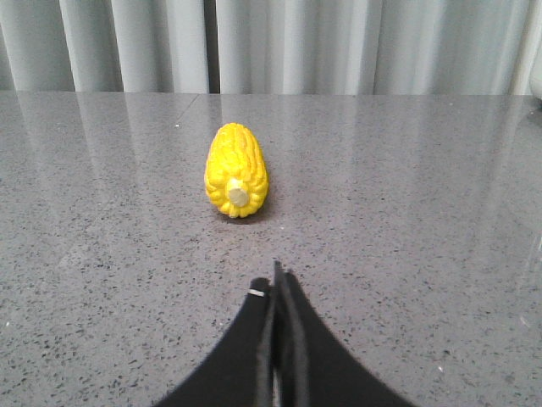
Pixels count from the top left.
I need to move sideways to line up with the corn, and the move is 1 inch to the left.
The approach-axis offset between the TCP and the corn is 8 inches.
